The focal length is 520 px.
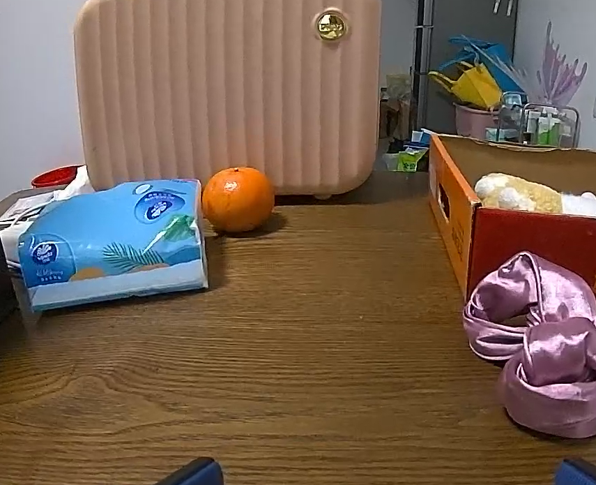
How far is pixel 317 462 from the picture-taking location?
0.700 ft

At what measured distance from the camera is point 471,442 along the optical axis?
216mm

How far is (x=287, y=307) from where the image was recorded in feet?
1.108

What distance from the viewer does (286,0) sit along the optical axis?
1.447 feet

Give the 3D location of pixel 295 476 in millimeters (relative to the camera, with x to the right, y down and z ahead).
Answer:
(-3, 99, 207)

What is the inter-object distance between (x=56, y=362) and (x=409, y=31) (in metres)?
4.684

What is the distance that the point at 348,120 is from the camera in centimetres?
48.3

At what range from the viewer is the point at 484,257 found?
310 mm

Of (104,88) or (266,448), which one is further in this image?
(104,88)

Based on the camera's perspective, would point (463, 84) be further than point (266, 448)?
Yes

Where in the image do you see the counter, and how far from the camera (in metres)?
(323, 370), 0.275 metres

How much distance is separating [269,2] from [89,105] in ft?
0.654

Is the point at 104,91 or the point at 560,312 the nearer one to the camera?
the point at 560,312

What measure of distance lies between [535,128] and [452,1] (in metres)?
1.270

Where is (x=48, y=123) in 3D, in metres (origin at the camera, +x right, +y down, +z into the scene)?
(-1.424, -0.715, 2.671)

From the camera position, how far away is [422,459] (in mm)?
210

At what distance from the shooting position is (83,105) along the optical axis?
1.600 feet

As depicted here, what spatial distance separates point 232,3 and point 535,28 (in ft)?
8.082
